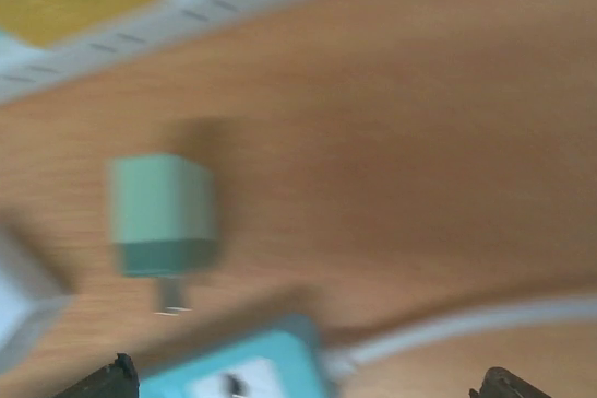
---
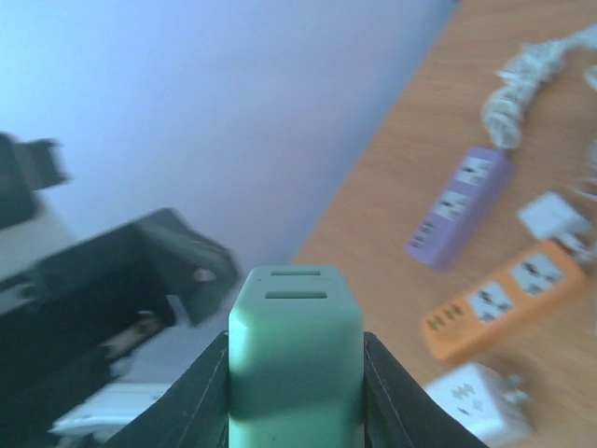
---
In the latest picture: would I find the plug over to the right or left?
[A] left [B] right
B
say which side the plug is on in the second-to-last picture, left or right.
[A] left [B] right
A
